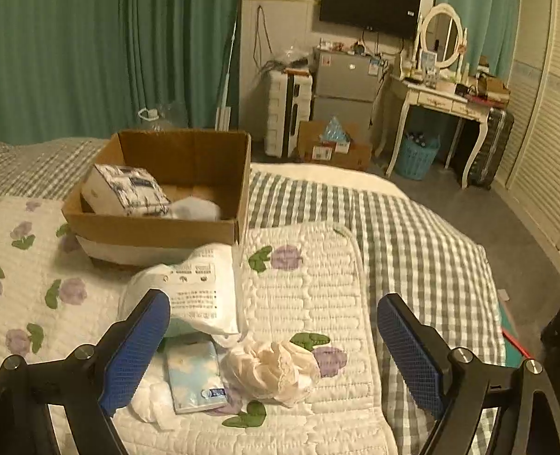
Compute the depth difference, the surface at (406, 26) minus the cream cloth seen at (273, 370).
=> Depth-wise, the surface at (406, 26) exceeds the cream cloth seen at (273, 370) by 131.5 centimeters.
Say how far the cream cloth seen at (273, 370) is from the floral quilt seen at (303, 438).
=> The Euclidean distance from the cream cloth seen at (273, 370) to the floral quilt seen at (303, 438) measures 7.6 centimeters.
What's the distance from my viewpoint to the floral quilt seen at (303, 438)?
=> The depth of the floral quilt seen at (303, 438) is 21.4 centimeters.
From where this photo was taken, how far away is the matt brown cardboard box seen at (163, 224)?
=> Looking through the camera, the matt brown cardboard box seen at (163, 224) is about 28.3 centimeters away.
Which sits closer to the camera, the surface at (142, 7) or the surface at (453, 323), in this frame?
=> Of the surface at (142, 7) and the surface at (453, 323), the one in front from the camera's view is the surface at (453, 323).
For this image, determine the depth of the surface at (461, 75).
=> The surface at (461, 75) has a depth from the camera of 168.1 centimeters.
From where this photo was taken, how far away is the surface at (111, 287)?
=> In this image, the depth of the surface at (111, 287) is roughly 33.3 centimeters.
